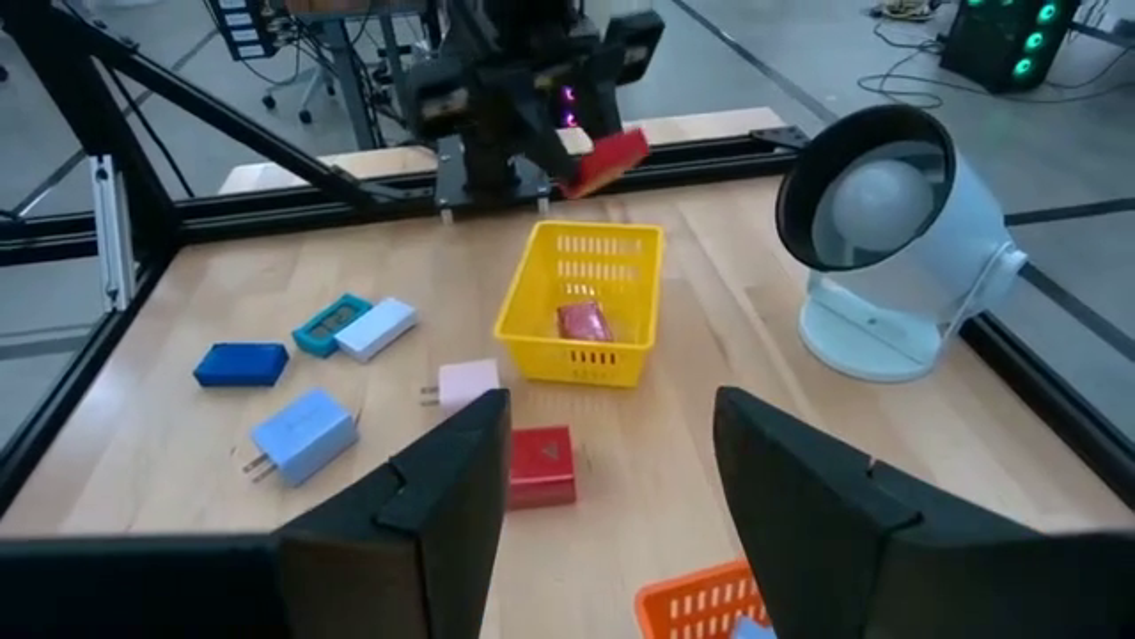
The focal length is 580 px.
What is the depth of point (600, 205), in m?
0.64
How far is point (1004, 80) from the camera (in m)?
2.95
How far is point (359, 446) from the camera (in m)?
0.41
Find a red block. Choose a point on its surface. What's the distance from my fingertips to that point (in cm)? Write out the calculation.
Where the fingertips would meet: at (621, 414), depth ≈ 10.9 cm
Red block: at (541, 471), depth ≈ 35.5 cm
Forward = object depth − fingertip depth = 35.5 − 10.9 = 24.6 cm
Right of the fingertips ≈ -2.5 cm
Down from the fingertips ≈ 7.7 cm
Straight-line distance = √(forward² + right² + down²) = √(24.6² + (-2.5)² + 7.7²) = 25.9 cm
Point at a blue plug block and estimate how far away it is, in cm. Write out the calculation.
Location: (238, 364)
Opposite edges: (199, 364), (284, 364)
Apparent span = 284 − 199 = 85 px
True span ≈ 6.8 cm
Depth = focal length × true span ÷ apparent span = 580 × 6.8 ÷ 85 = 46.4 cm
